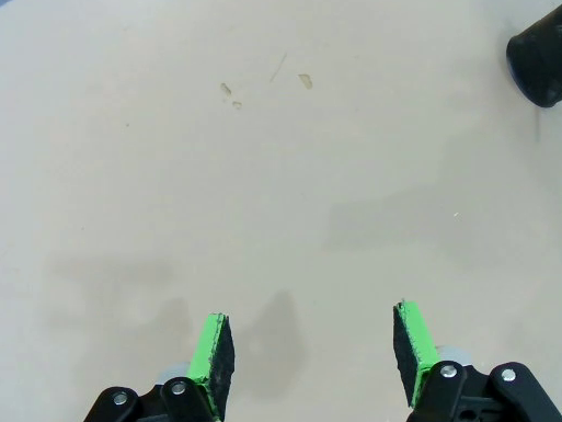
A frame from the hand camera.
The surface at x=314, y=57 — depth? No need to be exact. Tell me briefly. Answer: Roughly 28 cm from the viewpoint.
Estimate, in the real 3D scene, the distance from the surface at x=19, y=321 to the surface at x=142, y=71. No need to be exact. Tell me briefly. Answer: Somewhere around 20 cm.
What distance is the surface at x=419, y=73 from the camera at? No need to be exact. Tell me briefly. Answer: Somewhere near 30 cm.
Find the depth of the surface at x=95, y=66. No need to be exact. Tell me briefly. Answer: Roughly 25 cm from the viewpoint.
